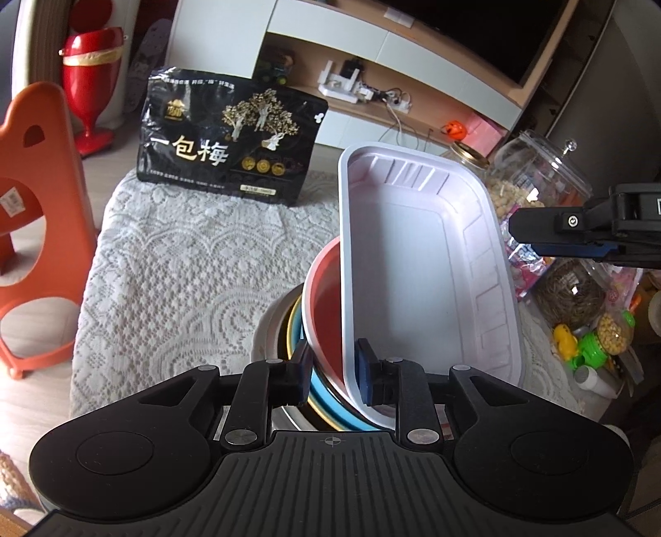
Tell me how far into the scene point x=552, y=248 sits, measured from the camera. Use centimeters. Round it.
Looks like 12 centimeters.

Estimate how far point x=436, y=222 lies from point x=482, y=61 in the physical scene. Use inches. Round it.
That's roughly 82 inches.

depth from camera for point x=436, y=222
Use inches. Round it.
9 inches from the camera.

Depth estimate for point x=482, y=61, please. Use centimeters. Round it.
I'd estimate 150 centimeters.

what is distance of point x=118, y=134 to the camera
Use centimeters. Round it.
Looks like 112 centimeters.

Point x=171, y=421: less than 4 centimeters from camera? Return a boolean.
False

